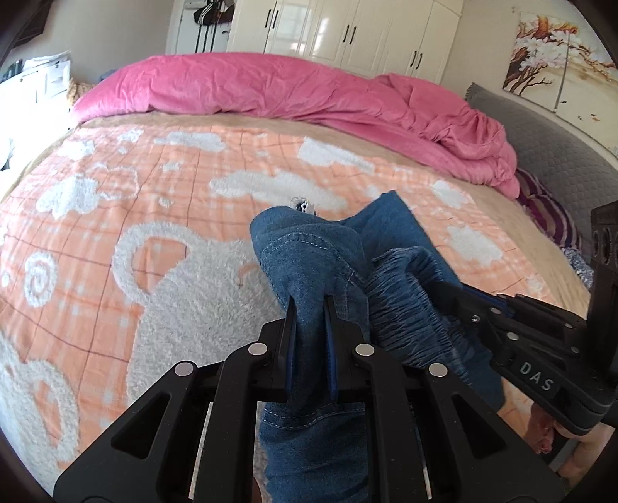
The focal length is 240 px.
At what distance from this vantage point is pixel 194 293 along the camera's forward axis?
0.171 metres

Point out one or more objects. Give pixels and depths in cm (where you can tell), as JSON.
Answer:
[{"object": "pink duvet", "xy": [309, 97], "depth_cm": 58.0}, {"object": "orange plaid blanket", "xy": [155, 217], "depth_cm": 21.5}, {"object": "grey headboard", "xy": [549, 155]}]

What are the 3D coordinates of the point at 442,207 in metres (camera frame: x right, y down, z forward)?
(0.257, -0.076, 0.400)

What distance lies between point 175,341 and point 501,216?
774 mm

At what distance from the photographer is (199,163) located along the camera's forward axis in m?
0.314

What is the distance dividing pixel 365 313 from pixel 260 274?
0.109 meters

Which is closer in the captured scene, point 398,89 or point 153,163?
point 153,163

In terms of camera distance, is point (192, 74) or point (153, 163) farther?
point (192, 74)

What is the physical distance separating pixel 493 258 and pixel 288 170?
38.0 cm

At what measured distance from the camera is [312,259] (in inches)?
4.93

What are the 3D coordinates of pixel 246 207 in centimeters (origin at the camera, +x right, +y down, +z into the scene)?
(-7.1, -4.4, 26.4)

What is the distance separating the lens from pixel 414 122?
620mm

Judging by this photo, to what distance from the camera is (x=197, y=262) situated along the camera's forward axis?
0.635 feet

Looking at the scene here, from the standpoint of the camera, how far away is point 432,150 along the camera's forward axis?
0.612 metres

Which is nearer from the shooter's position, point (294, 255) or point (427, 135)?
point (294, 255)

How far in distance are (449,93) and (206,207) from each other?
0.967 meters

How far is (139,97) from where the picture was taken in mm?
444

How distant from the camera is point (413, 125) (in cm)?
62.0
